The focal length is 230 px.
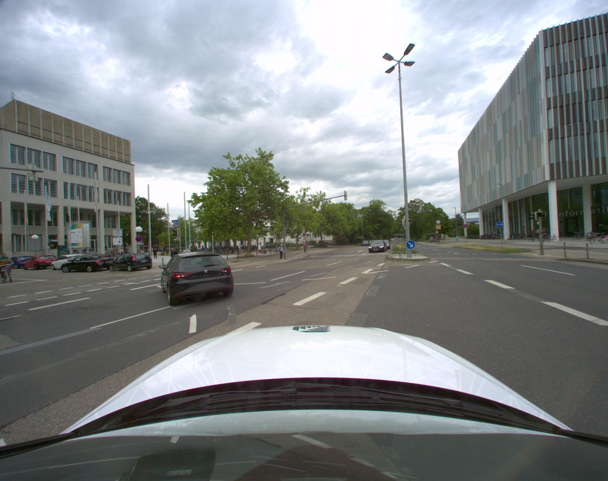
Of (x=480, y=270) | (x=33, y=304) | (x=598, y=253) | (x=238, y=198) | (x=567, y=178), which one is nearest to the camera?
(x=33, y=304)

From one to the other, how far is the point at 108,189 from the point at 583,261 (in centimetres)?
6254

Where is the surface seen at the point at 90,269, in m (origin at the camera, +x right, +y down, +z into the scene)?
(-18.94, 2.62, 19.82)

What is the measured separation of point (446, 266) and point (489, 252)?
12.8m

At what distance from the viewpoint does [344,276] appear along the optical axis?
991cm

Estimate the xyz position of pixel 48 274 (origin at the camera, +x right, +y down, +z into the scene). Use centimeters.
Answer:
(-2263, 304, 1980)

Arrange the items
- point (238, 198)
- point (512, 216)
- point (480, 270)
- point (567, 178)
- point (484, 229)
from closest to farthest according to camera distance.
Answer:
point (480, 270)
point (238, 198)
point (567, 178)
point (512, 216)
point (484, 229)

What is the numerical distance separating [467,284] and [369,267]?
5.58 metres

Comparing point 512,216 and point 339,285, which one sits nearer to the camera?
point 339,285

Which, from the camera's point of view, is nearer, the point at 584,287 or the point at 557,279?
the point at 584,287

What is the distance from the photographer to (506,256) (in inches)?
668

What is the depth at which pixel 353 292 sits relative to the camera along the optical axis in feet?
22.5

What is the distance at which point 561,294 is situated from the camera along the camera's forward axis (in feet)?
19.0

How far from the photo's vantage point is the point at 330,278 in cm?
965

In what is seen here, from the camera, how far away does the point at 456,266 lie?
38.9 ft

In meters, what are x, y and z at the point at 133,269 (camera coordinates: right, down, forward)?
(-14.17, 2.38, 18.43)

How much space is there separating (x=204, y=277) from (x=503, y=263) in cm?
1514

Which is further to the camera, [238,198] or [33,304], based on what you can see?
[238,198]

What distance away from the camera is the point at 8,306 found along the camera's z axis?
7.51 metres

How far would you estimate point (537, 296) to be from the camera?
563 cm

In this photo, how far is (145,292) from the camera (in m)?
8.88

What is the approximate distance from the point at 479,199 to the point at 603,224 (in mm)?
23210

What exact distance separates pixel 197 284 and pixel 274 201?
1770 centimetres
